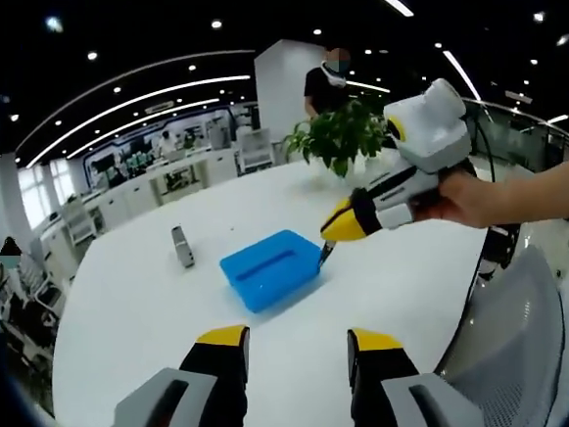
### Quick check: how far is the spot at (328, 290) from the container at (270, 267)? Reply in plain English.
roughly 0.13 metres

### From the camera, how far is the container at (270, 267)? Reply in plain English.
Roughly 0.42 metres.

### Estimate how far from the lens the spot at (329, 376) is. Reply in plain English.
Looks like 0.20 metres.

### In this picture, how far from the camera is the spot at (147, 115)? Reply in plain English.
Maybe 4.23 metres.

